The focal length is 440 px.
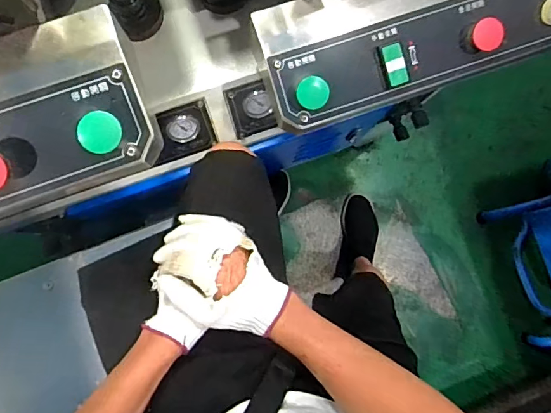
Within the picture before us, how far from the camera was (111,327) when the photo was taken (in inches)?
28.13

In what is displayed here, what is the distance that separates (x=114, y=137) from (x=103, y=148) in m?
0.015

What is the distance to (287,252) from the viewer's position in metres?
1.361

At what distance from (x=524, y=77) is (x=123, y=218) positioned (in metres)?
1.269

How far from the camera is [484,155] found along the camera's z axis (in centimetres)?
143.8

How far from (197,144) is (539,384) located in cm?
113.8

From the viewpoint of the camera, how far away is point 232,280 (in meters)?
0.490

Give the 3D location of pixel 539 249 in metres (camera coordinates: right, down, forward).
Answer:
(0.741, 0.111, 1.316)

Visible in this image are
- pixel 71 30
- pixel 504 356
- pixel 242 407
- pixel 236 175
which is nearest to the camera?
pixel 71 30

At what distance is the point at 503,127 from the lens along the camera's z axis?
138.6 centimetres

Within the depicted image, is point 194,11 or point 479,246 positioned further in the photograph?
point 479,246

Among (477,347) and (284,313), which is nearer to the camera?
(284,313)

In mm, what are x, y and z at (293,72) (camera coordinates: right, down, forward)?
(21, -166, 529)

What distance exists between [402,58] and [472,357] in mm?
1154

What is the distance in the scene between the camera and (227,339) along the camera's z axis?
0.556 meters

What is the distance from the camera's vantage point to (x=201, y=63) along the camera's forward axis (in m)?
0.657

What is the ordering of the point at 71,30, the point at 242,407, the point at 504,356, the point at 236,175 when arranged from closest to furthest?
the point at 71,30
the point at 242,407
the point at 236,175
the point at 504,356

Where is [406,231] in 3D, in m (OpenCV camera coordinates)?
(0.401, 0.069, 1.412)

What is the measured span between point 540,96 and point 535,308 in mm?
645

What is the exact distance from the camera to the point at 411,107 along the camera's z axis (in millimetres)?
871

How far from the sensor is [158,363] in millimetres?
496

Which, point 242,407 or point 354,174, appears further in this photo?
point 354,174

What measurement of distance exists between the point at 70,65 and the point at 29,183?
4.84 inches
